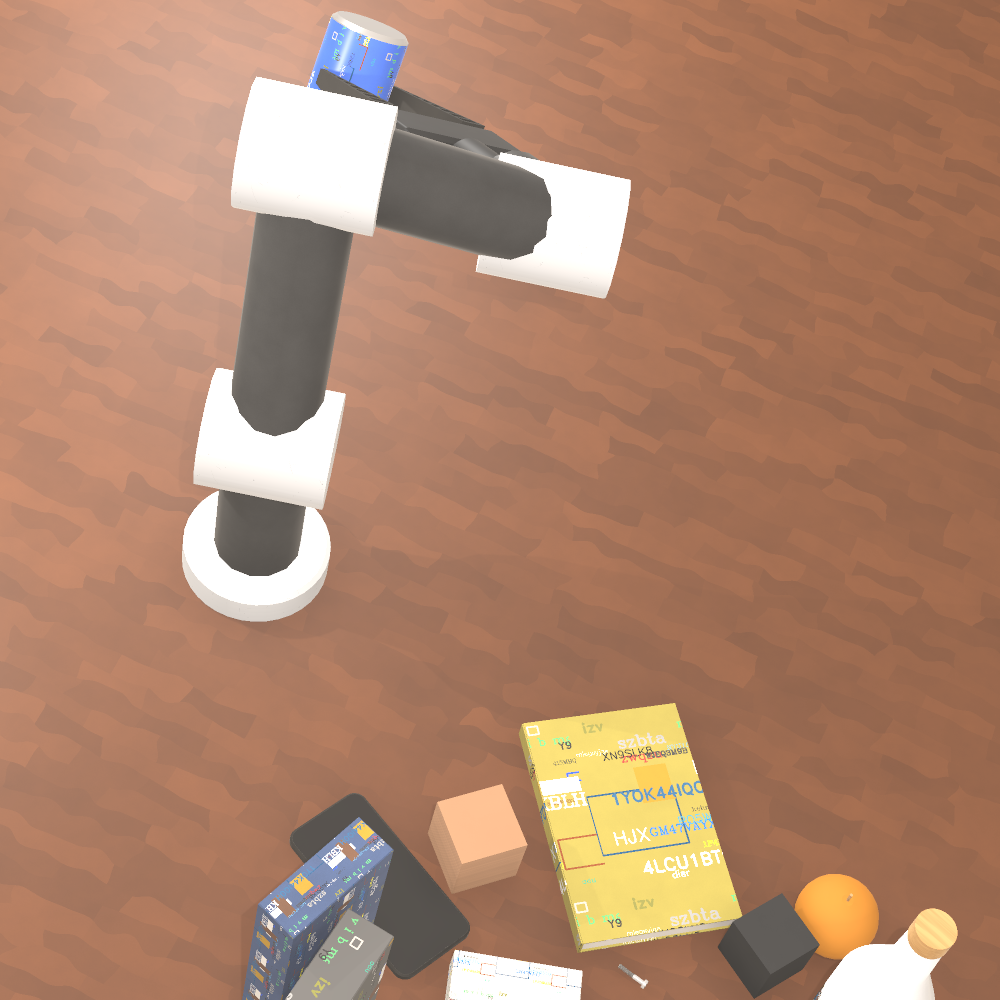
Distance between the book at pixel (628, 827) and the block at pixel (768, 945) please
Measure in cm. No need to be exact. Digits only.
16
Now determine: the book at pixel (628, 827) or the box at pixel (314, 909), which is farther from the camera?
book
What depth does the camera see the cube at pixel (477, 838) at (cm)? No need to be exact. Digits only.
171
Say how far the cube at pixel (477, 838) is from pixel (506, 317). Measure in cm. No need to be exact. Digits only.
60
